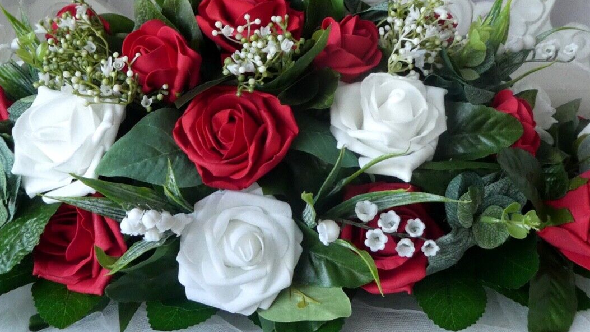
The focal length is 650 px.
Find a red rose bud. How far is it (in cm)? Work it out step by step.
Position in the image: (235, 135)
Edge pixels: (174, 139), (297, 130)
Size in pixels = √((297 - 174)² + (139 - 130)²) = 123 px
True size ≈ 7.8 cm
Depth = focal length × true size / size in pixels = 650 × 7.8 / 123 = 41.2 cm
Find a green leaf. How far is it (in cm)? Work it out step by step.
Position in the image: (382, 202)
Edge pixels: (324, 213), (451, 199)
Size in pixels = √((451 - 324)² + (213 - 199)²) = 128 px
True size ≈ 8.2 cm
Depth = focal length × true size / size in pixels = 650 × 8.2 / 128 = 41.6 cm
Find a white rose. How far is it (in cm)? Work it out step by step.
Position in the image: (238, 250)
Edge pixels: (196, 301), (280, 201)
Size in pixels = √((280 - 196)² + (301 - 201)²) = 131 px
True size ≈ 8.3 cm
Depth = focal length × true size / size in pixels = 650 × 8.3 / 131 = 41.2 cm
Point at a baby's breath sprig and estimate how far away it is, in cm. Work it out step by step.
Position in the image: (86, 60)
Edge pixels: (41, 20), (147, 107)
Size in pixels = √((147 - 41)² + (107 - 20)²) = 137 px
True size ≈ 9.2 cm
Depth = focal length × true size / size in pixels = 650 × 9.2 / 137 = 43.6 cm
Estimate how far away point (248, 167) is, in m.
0.40
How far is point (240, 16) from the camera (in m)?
0.45
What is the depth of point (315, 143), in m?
0.44
